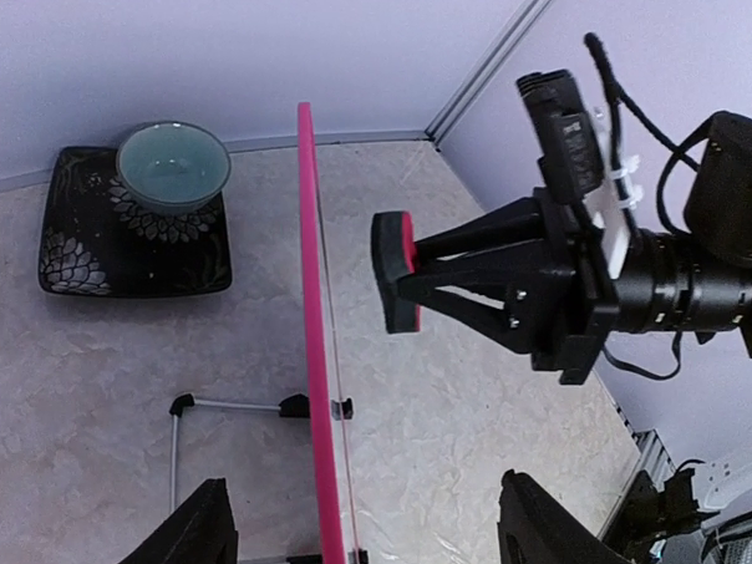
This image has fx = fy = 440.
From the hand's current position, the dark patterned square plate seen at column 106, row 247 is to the left.
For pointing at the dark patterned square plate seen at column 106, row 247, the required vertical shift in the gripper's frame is down.
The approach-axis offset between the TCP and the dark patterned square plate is 30 cm.
